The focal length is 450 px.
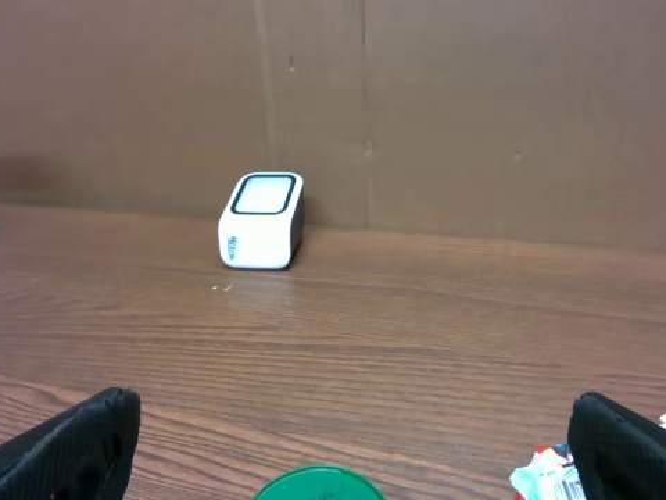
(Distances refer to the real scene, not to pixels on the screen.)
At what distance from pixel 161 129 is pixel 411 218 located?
414 mm

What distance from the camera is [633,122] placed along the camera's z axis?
0.492 metres

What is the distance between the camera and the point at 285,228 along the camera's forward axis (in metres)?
0.535

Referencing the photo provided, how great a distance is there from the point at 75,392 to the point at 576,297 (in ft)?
1.578

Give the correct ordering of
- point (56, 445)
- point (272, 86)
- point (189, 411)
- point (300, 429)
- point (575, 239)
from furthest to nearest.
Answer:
1. point (272, 86)
2. point (575, 239)
3. point (189, 411)
4. point (300, 429)
5. point (56, 445)

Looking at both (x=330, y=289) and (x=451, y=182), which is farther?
(x=451, y=182)

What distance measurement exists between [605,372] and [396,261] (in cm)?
26.4

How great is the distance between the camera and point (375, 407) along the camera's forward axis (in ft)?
1.125

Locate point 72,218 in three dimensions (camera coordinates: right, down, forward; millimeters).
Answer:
(-432, -52, 769)

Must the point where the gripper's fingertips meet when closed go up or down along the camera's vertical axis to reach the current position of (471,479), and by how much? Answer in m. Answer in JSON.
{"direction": "down", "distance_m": 0.111}

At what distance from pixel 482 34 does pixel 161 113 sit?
47.9 cm

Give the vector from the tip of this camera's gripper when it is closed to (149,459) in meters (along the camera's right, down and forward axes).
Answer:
(-0.130, 0.109, 0.219)

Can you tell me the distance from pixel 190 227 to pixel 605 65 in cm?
59.3

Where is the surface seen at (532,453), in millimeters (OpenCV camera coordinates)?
(134, 136, 294)

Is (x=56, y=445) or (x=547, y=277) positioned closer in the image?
(x=56, y=445)

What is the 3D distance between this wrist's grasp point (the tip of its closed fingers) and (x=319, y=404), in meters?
0.268

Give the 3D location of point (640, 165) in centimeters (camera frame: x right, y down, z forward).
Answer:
(36.2, -9.9, 50.7)

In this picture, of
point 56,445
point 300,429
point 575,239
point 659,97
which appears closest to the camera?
point 56,445

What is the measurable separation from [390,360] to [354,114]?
345 millimetres

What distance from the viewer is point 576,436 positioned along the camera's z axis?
0.090 metres

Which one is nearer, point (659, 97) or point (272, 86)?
point (659, 97)

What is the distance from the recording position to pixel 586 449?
0.282 feet

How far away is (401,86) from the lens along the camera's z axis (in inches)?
22.11

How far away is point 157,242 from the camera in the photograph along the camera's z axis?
0.657 m

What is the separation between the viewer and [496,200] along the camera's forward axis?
583 mm

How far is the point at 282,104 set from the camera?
0.626 metres

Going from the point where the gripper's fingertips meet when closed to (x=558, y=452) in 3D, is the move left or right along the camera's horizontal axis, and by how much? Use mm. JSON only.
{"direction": "right", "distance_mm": 139}
